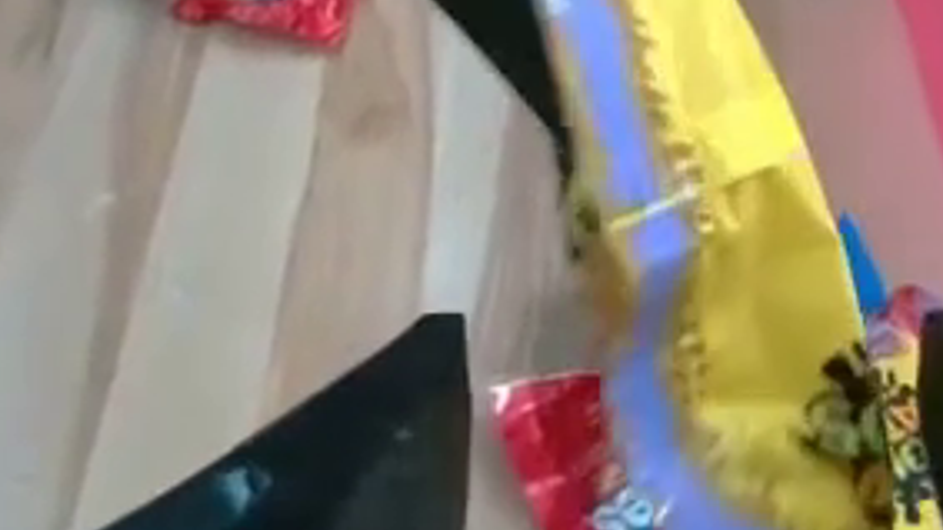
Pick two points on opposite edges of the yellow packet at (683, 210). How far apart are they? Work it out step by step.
Real size ~ 2.2 cm
Edge pixels: (583, 235), (813, 178)
Apparent size = sqrt((813 - 583)**2 + (235 - 178)**2) = 237 px
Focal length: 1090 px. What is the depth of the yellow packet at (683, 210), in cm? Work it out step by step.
Depth = focal length * real size / apparent size = 1090 * 2.2 / 237 = 10.1 cm
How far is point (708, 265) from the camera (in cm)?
9.7
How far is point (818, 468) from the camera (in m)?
0.100
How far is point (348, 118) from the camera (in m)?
0.377
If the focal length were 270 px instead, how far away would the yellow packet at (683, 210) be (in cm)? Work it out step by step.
Depth = focal length * real size / apparent size = 270 * 2.2 / 237 = 2.5 cm
